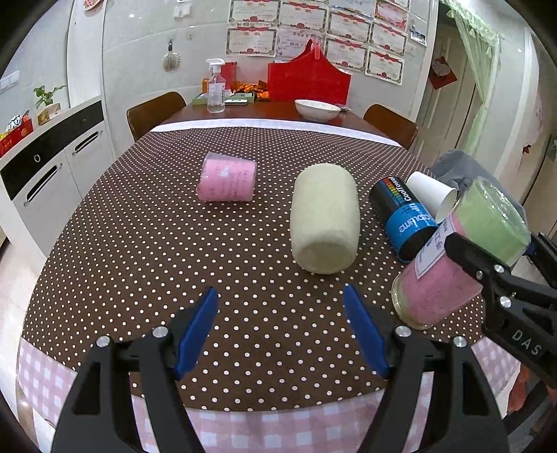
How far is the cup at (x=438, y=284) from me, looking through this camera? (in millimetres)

133mm

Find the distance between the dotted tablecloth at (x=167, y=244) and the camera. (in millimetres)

228mm

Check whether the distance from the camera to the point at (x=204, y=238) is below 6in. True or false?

false

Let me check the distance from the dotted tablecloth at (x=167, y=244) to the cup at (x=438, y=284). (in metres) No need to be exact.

0.28m

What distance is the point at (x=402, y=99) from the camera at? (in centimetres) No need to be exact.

109cm

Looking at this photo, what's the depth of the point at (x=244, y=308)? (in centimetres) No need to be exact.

19cm

